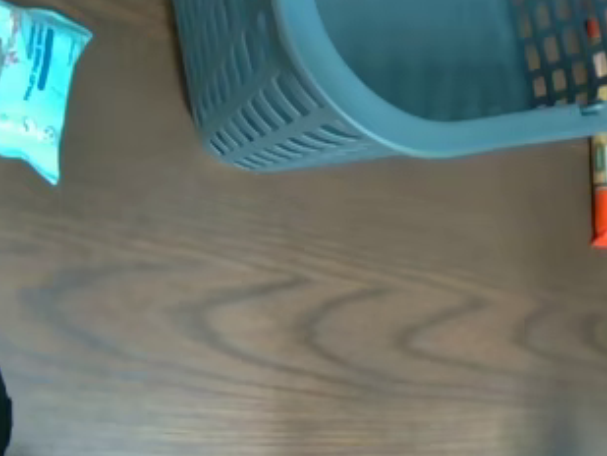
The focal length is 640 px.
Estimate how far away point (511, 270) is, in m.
0.642
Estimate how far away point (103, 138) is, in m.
0.483
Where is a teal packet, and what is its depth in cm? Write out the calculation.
Pixel: (14, 124)
Endpoints: (0, 153), (32, 10)
Size in pixels = sqrt((32 - 0)**2 + (153 - 10)**2) = 147 px
Physical size ~ 10.3 cm
Distance = focal length * physical size / size in pixels = 640 * 10.3 / 147 = 44.8 cm
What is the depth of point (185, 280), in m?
0.491
